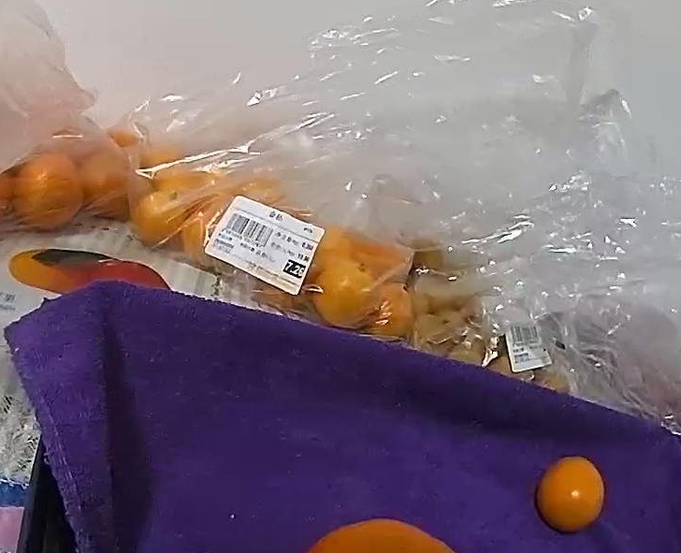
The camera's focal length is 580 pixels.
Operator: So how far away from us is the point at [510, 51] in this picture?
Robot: Close to 28.4 cm.
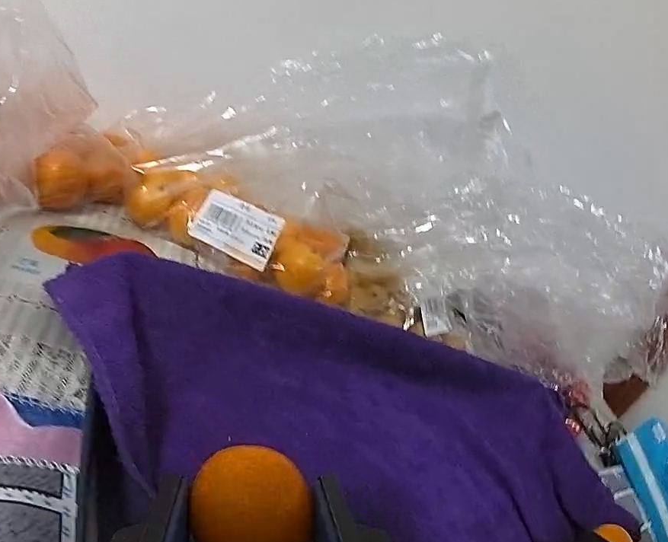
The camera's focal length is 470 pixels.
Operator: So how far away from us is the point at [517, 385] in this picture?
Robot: Close to 33.1 cm.
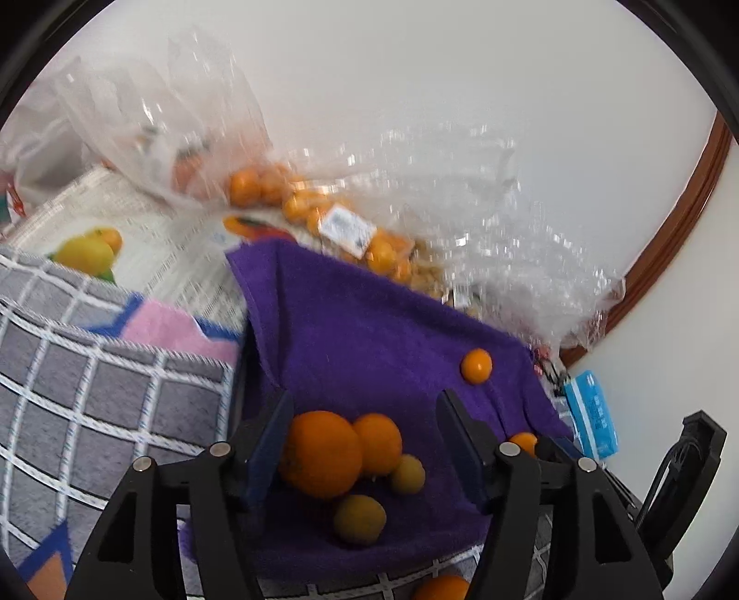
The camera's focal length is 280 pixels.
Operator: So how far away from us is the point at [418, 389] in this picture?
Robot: Close to 22.2 cm.
